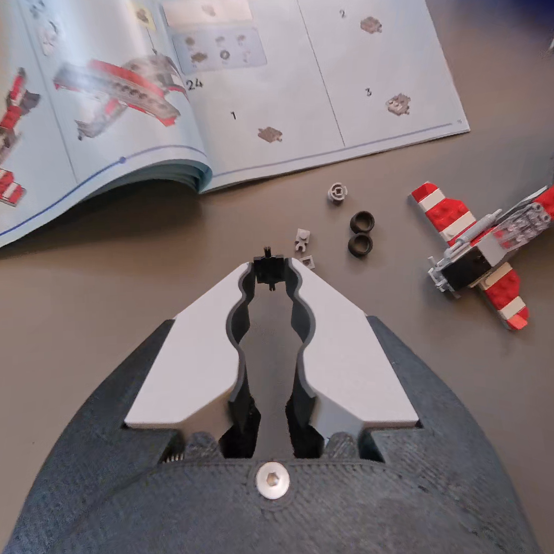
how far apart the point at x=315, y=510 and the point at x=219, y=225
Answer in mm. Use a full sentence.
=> A string stretched from the point at x=315, y=510 to the point at x=219, y=225 would measure 153 millimeters.
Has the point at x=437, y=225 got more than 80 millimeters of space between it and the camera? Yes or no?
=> Yes
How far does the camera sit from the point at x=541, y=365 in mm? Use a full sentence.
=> From the viewpoint of this photo, the point at x=541, y=365 is 188 millimeters away.
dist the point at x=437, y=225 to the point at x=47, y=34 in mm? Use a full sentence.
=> The 3D distance between the point at x=437, y=225 and the point at x=47, y=34 comes to 237 millimeters.
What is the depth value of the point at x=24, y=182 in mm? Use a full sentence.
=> From the lens, the point at x=24, y=182 is about 146 millimeters away.
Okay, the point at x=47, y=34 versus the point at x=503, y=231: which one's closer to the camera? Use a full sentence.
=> Looking at the point at x=47, y=34 and the point at x=503, y=231, the camera sits closer to the point at x=47, y=34.
